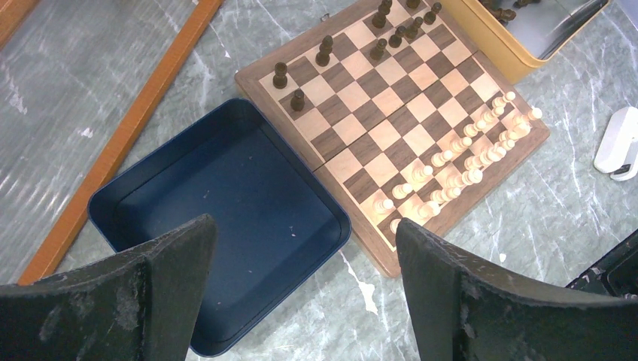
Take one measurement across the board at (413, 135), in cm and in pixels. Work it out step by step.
True size ≈ 28.6 cm
Edge pixels: (325, 21), (470, 208)
Size in pixels = √((470 - 325)² + (208 - 21)²) = 237 px
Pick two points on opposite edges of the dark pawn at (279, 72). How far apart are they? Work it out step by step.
True size ≈ 3.0 cm
Edge pixels: (279, 62), (279, 89)
Size in pixels = 89 - 62 = 27 px
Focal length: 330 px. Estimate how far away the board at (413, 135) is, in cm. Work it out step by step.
Depth = focal length × true size / size in pixels = 330 × 28.6 / 237 = 39.8 cm
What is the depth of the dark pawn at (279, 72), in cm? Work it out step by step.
Depth = focal length × true size / size in pixels = 330 × 3.0 / 27 = 36.7 cm
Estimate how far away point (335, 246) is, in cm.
34.5
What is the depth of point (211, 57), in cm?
39.4
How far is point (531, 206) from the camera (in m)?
0.418
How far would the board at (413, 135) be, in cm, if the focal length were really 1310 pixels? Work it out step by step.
Depth = focal length × true size / size in pixels = 1310 × 28.6 / 237 = 158.1 cm
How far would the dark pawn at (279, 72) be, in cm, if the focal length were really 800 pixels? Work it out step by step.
Depth = focal length × true size / size in pixels = 800 × 3.0 / 27 = 88.9 cm
